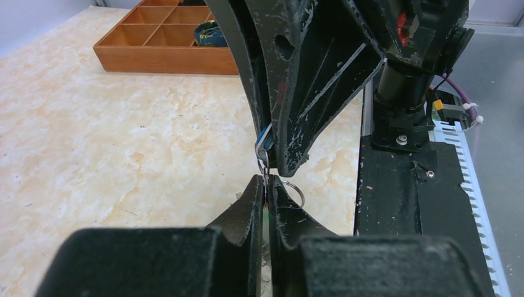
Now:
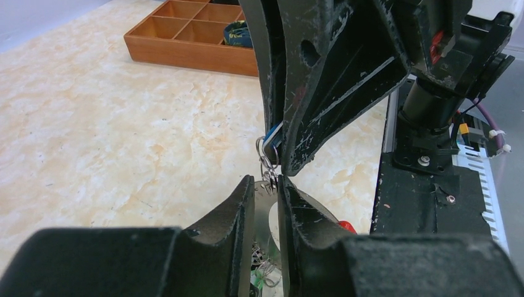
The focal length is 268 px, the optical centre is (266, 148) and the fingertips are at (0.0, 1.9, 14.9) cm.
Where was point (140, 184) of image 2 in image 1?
[123, 193]
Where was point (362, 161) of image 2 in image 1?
[342, 147]
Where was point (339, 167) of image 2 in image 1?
[320, 155]
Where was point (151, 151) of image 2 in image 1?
[131, 159]
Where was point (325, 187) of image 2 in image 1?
[308, 176]
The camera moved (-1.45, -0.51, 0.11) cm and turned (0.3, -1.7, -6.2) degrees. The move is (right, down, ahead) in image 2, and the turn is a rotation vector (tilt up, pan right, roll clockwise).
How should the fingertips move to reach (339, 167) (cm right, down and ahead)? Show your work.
In image 1: (320, 155)
Lens distortion: small
Corrected for the turn = (320, 155) rotated by (-0.3, 1.7, 6.2) degrees = (327, 163)
Shift in x = 327 - 339 = -12 px
Pixels from centre = 327 - 266 = 61 px
Depth = (focal length * move right - pixels from centre * move ahead) / shift = (268 * (-1.45) - 61 * 0.11) / (-12) = (-388.6 - 6.71) / (-12) = -395.31 / (-12) = 32.9 cm
Right of the camera = (x - centre x) * depth / focal length = (339 - 266) * 32.9 / 268 = 9.0 cm
Down from the camera = (y - centre y) * depth / focal length = (167 - 148) * 32.9 / 268 = 2.3 cm
Offset = (right, down, depth) - fingertips = (9.0, 2.3, 32.9) - (0.0, 1.9, 14.9) = (9.0, 0.4, 18.0) cm
Between the fingers? no
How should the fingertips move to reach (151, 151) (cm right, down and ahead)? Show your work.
In image 1: (131, 159)
Lens distortion: small
Corrected for the turn = (131, 159) rotated by (-0.3, 1.7, 6.2) degrees = (140, 146)
Shift in x = 140 - 151 = -11 px
Pixels from centre = 140 - 266 = -126 px
Depth = (focal length * move right - pixels from centre * move ahead) / shift = (268 * (-1.45) - (-126) * 0.11) / (-11) = (-388.6 - (-13.86)) / (-11) = -374.74 / (-11) = 34.1 cm
Right of the camera ≈ -14.8 cm
Down from the camera ≈ 0.3 cm
Offset = (right, down, depth) - fingertips = (-14.8, 0.3, 34.1) - (0.0, 1.9, 14.9) = (-14.8, -1.6, 19.2) cm
Between the fingers? no
